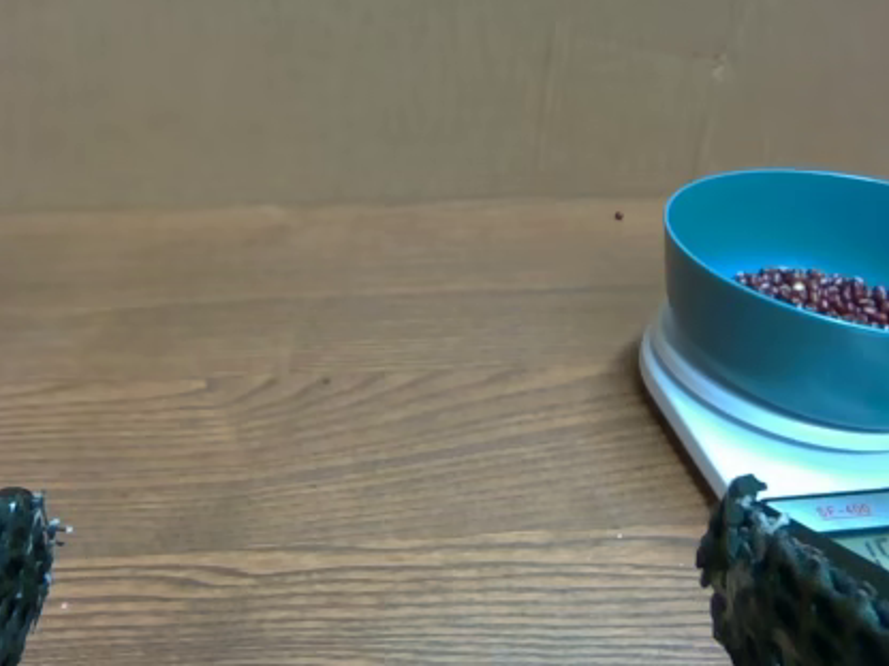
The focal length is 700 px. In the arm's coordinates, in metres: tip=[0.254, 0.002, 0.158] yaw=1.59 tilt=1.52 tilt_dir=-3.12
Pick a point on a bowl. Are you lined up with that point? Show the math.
Bowl: pixel (858, 359)
Going straight down, the gripper lands: below the picture
Error right in the picture ≈ 0.183 m
Error up in the picture ≈ 0.153 m
Picture right, in the arm's axes = (cos(yaw), sin(yaw)) = (cos(1.59), sin(1.59)) = (-0.019, 1.000)
Picture up, in the arm's axes = (-sin(yaw), cos(yaw)) = (-1.000, -0.019)
Move = error right * picture right + error up * picture up = 0.183 * (-0.019, 1.000) + 0.153 * (-1.000, -0.019) = (-0.156, 0.180) m
New position = tip + move = (0.254, 0.002) + (-0.156, 0.180) = (0.098, 0.182) m
Distance to move = sqrt((-0.156)^2 + 0.180^2) = 0.238 m
Lined up (within 0.02 m)? 0.238 >= 0.02, so no
